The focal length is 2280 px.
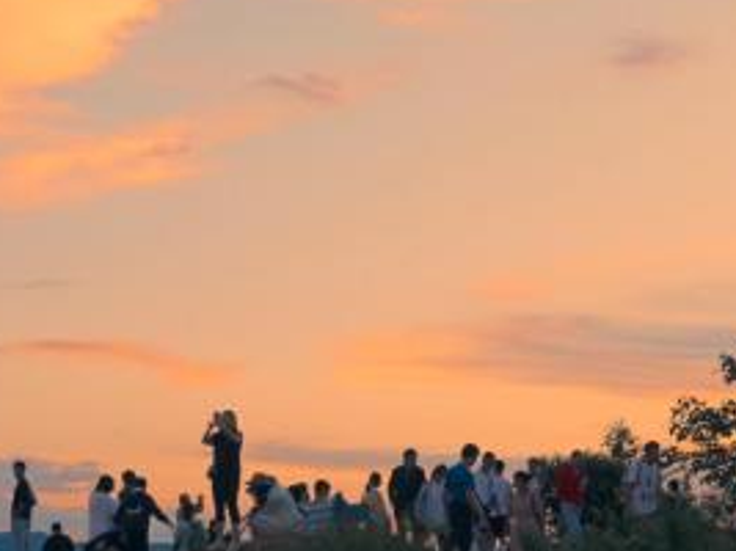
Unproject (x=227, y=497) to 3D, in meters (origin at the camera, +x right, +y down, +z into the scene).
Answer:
(-2.22, 3.51, 36.00)

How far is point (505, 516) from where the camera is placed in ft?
118

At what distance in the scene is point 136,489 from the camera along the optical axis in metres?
36.1

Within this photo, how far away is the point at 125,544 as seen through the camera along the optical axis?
3688cm

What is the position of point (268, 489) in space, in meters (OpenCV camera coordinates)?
(-1.54, 3.30, 35.24)

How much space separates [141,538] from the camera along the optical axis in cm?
3671

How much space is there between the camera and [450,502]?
3520 centimetres

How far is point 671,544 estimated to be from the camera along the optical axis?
28.4 meters

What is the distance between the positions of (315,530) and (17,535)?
7.24 meters

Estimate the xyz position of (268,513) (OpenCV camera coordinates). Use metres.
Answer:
(-1.52, 3.65, 34.90)

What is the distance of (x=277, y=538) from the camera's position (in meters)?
33.9

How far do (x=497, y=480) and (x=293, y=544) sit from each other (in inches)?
171

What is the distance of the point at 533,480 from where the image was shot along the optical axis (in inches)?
1466

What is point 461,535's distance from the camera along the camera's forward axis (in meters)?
35.2

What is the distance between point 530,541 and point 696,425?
28294 millimetres
